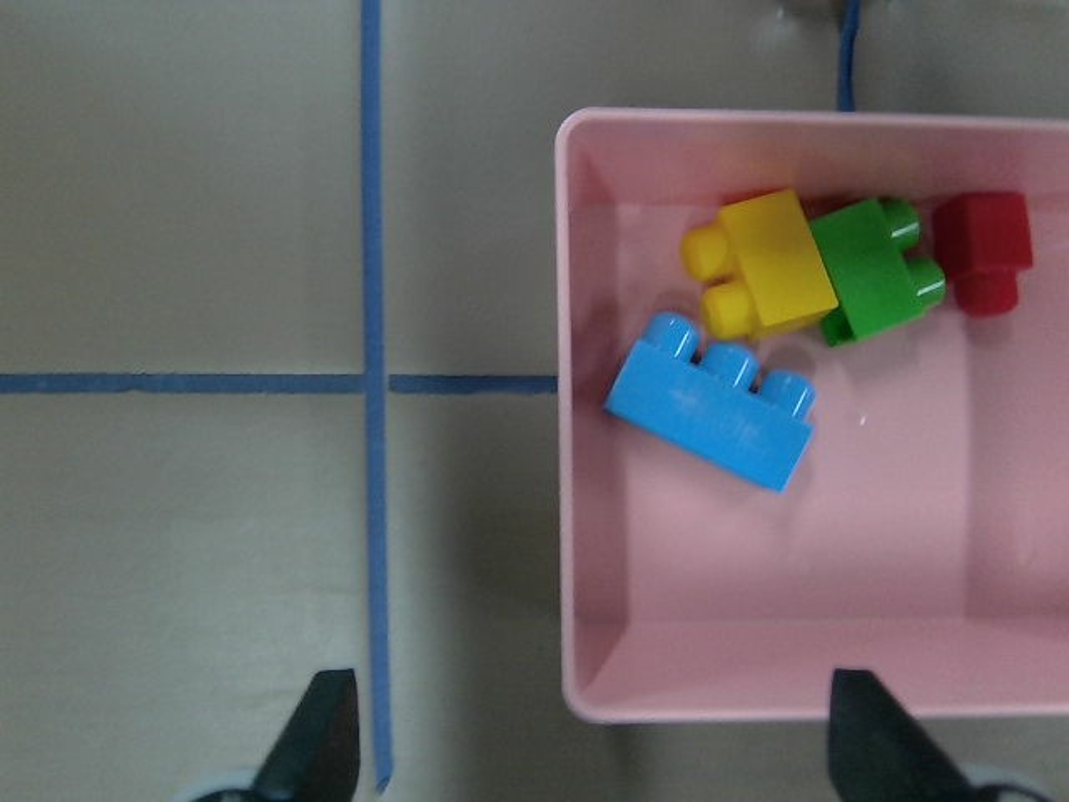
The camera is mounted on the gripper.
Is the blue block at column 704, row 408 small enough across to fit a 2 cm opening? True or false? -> false
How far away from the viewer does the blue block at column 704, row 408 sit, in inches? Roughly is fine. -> 14
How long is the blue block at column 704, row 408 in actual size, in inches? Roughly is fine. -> 4
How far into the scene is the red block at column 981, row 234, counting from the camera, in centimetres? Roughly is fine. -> 37
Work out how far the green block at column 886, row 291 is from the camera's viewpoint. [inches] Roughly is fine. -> 14
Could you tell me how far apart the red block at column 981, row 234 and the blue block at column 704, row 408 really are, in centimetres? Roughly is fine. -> 16
